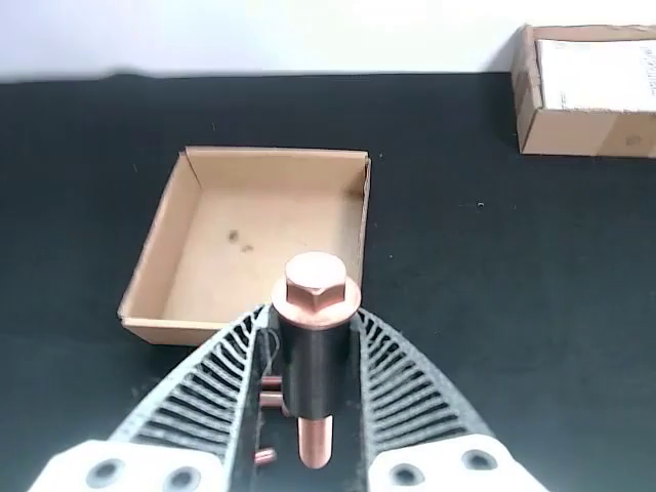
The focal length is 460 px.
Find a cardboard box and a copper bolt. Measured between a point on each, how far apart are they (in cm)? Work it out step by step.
Cardboard box: pixel (240, 209), depth ≈ 41.0 cm
Copper bolt: pixel (315, 433), depth ≈ 13.9 cm
Offset in the image plane ≈ 11.0 cm
Depth offset = 41.0 - 13.9 = 27.1 cm
Straight-line distance = √(offset in the image plane² + depth offset²) = √(11.0² + 27.1²) = 29.2 cm
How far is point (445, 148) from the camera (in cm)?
42.3
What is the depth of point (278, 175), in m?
0.403
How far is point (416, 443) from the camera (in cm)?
8.2
